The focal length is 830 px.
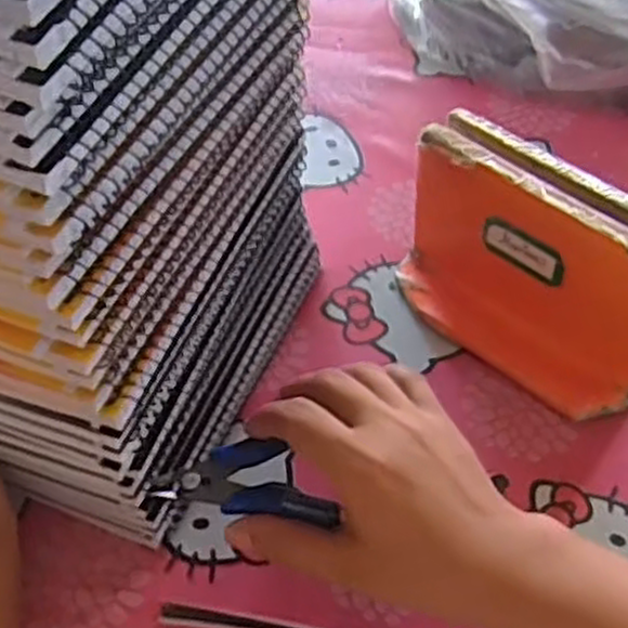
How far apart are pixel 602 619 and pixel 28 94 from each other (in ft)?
0.893

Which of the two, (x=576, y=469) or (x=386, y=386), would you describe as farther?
(x=576, y=469)

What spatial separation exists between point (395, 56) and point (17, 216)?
1.487ft

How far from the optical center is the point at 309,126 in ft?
1.989

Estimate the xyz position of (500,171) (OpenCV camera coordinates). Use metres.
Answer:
(0.097, -0.074, 0.418)

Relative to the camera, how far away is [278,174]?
422 millimetres

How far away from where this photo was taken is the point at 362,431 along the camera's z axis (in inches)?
13.60

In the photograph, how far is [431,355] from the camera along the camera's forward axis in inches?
19.08

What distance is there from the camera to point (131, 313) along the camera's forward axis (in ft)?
1.070

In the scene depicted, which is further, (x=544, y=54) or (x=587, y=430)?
(x=544, y=54)

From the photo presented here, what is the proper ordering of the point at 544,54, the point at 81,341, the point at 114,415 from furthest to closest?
the point at 544,54 > the point at 114,415 > the point at 81,341

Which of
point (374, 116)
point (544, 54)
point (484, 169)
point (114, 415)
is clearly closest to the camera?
point (114, 415)

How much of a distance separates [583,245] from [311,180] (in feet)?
0.740

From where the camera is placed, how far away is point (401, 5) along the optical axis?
0.678 meters

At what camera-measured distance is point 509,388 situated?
1.538 ft

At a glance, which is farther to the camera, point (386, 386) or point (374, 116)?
point (374, 116)

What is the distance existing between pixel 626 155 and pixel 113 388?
0.416 metres

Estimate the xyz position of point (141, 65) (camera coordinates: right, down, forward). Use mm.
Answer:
(-57, -82, 276)

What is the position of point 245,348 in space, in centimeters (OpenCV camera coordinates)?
(-3.6, 1.8, 44.9)

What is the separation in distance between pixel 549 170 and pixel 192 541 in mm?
261

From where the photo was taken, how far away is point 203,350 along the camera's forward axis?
0.396 m

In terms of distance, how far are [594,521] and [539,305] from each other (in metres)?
0.117

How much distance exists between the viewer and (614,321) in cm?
41.6
